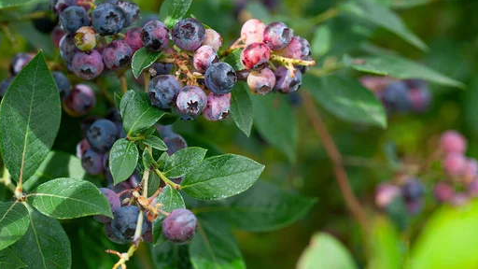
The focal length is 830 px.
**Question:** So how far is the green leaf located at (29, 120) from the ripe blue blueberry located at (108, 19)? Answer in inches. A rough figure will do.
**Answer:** That's roughly 2 in.

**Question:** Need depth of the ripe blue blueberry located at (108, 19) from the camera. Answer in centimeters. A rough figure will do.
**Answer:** Close to 34 cm.

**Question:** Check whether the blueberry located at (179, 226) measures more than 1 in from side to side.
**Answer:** nope

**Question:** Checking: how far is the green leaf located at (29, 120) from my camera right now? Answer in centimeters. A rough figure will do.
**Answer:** Depth: 35 cm.

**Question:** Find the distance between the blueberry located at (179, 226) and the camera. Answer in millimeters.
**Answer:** Estimated at 310 mm.

